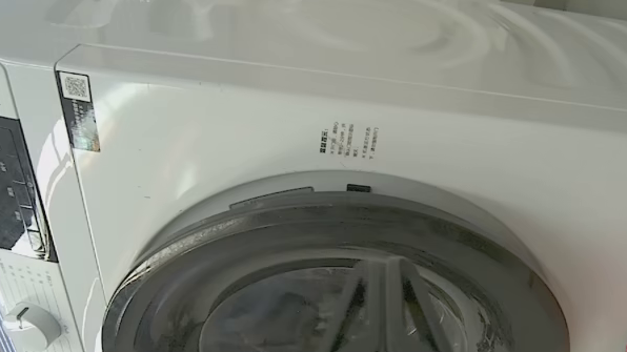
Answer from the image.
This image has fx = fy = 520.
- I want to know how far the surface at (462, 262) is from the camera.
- 18.1 in or so.
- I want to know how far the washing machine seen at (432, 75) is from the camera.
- 18.3 in or so.
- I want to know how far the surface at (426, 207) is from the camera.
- 17.1 in or so.
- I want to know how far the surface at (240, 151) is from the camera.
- 17.6 in or so.
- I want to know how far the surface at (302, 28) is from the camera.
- 21.1 in or so.
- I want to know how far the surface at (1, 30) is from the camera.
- 18.8 in or so.
